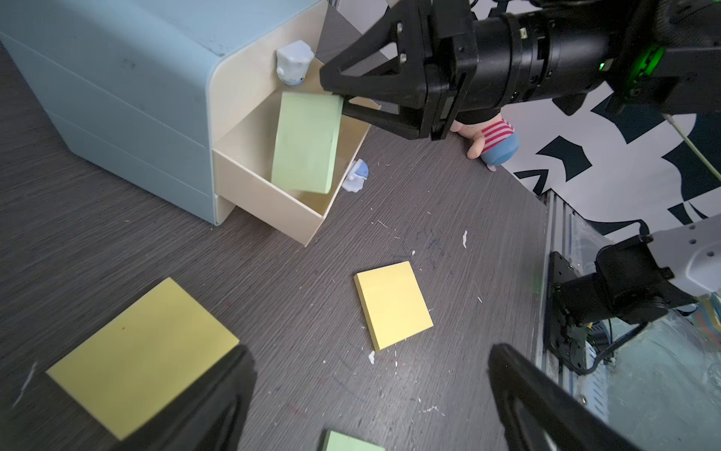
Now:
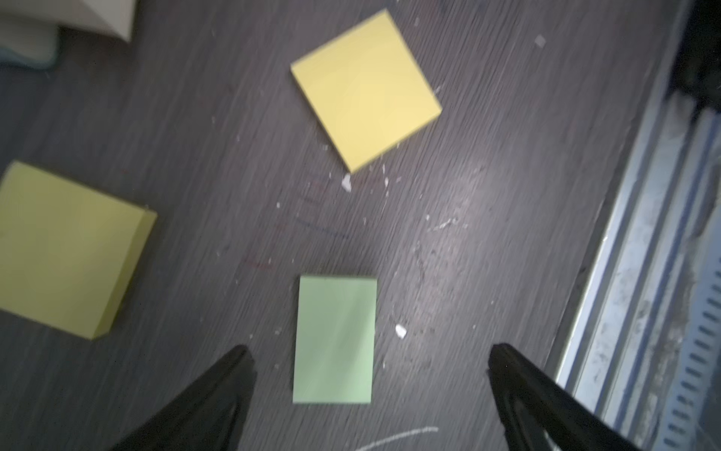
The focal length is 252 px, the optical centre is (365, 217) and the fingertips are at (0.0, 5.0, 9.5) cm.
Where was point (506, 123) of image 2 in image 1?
[465, 343]
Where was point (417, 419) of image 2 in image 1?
out of view
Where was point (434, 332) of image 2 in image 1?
out of view
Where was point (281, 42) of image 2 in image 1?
[350, 256]
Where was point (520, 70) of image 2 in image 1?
[471, 312]
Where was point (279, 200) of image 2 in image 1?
[325, 358]
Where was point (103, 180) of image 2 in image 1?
[213, 305]
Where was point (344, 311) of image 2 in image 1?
out of view
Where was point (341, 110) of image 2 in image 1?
[379, 307]
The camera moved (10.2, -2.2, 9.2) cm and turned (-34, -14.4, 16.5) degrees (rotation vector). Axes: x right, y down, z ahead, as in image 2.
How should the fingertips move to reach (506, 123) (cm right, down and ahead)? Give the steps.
Match in image 1: (465, 343)
Lens distortion: small
With the camera's turn undone = (465, 343) rotated by (34, 14.4, -16.5) degrees = (551, 146)
Disparity in x = 551 − 506 = 45 px
Pixels from centre = 551 − 365 = 186 px
Depth = (focal length × move right − pixels from centre × move ahead) ÷ disparity = (252 × 10.2 − 186 × 9.2) ÷ 45 = (2570.4 − 1711.2) ÷ 45 = 859.2 ÷ 45 = 19.1 cm
Right of the camera ≈ 10.6 cm
Down from the camera ≈ -6.6 cm
From the fingertips = (right, down, depth) − fingertips = (10.6, -6.6, 19.1) − (0.0, 5.0, 9.5) = (10.6, -11.6, 9.6) cm
Between the fingers? no
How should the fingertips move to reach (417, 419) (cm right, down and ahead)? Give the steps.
Match in image 1: out of view, so can't triangulate
Depth ≈ 17.9 cm
Right of the camera ≈ 3.7 cm
Down from the camera ≈ 13.4 cm
From the fingertips = (right, down, depth) − fingertips = (3.7, 13.4, 17.9) − (0.0, 5.0, 9.5) = (3.7, 8.4, 8.4) cm
Between the fingers? no
